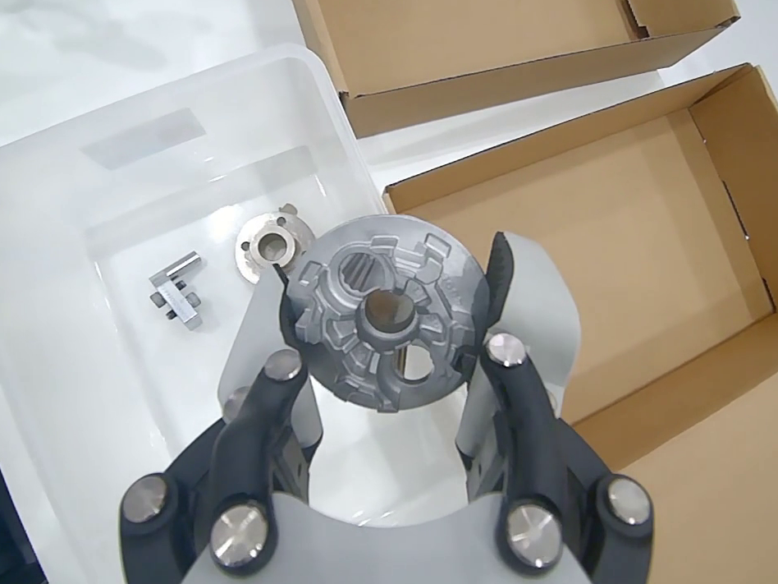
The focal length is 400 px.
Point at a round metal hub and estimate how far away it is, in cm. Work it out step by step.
Pixel: (382, 287)
Edges: (372, 216), (412, 407)
Span in the image = sqrt((412 - 372)^2 + (407 - 216)^2) = 195 px
Real span ≈ 5.4 cm
Depth = focal length * real span / span in the image = 400 * 5.4 / 195 = 11.1 cm
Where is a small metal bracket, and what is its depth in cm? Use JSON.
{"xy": [167, 282], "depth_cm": 25.9}
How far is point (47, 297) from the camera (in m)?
0.242
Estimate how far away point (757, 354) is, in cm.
28.0
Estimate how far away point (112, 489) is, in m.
0.242
